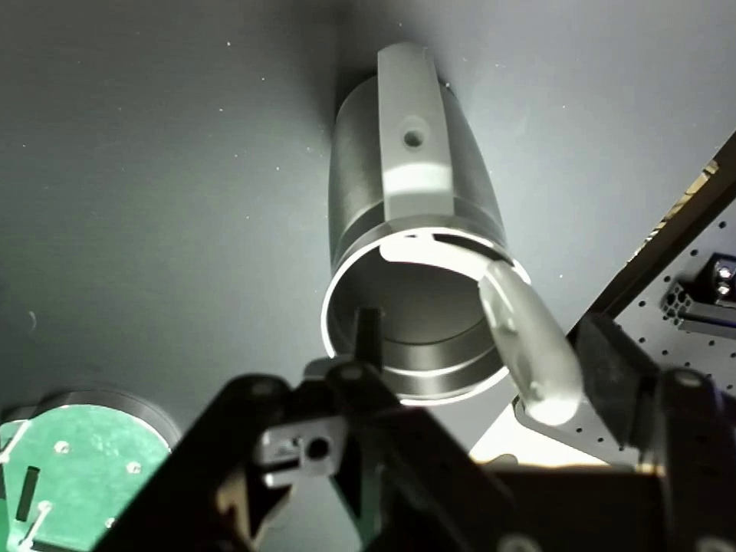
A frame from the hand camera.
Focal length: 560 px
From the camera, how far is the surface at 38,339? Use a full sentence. The surface at 38,339 has a depth from the camera of 51.1 centimetres.
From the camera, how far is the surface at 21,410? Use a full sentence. The surface at 21,410 has a depth from the camera of 55.5 centimetres.
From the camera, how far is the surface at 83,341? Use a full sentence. The surface at 83,341 has a depth from the camera of 51.3 centimetres.
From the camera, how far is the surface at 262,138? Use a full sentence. The surface at 262,138 has a depth from the camera of 41.3 centimetres.
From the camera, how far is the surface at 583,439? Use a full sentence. The surface at 583,439 has a depth from the camera of 58.5 centimetres.
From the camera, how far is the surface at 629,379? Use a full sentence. The surface at 629,379 has a depth from the camera of 13.1 centimetres.
